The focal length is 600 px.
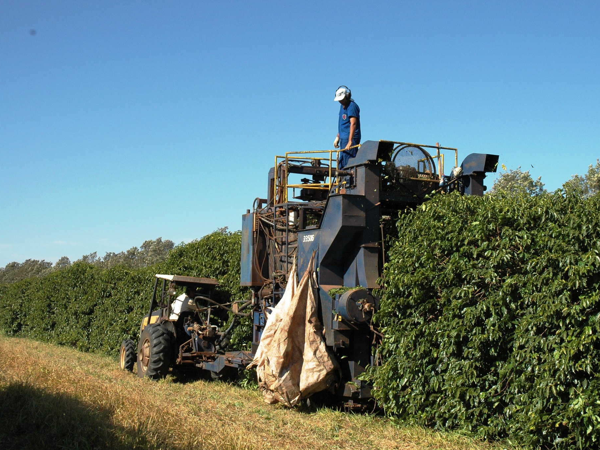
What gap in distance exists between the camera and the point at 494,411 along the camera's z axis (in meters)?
6.27

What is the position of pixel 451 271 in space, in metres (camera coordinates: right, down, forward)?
(1.68, 0.51, 6.66)

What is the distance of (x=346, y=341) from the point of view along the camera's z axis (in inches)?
317

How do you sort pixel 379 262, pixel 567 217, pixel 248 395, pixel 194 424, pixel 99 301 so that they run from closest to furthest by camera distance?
pixel 567 217
pixel 194 424
pixel 379 262
pixel 248 395
pixel 99 301

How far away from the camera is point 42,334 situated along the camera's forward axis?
75.0ft

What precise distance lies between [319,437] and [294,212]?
3919mm

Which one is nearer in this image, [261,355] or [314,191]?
[261,355]

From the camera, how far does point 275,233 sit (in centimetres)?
1052

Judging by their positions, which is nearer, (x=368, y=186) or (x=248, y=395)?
(x=368, y=186)

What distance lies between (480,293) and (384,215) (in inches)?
111

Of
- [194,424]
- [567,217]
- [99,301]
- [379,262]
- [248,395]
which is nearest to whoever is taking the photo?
[567,217]

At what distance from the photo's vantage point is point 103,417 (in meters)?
7.15

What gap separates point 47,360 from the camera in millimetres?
13677

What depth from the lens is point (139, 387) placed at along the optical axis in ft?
33.8

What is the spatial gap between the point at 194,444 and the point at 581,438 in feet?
12.1

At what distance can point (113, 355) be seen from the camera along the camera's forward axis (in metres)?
17.2

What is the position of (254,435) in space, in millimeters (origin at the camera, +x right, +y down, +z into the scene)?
(-507, 2357, 6764)

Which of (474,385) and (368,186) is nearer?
(474,385)

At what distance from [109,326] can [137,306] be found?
76.9 inches

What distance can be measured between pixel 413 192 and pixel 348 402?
10.3 ft

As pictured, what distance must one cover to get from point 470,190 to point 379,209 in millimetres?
1636

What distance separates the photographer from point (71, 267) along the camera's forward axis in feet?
71.5

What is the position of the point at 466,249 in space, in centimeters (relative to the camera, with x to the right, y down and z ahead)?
(183, 27, 660)
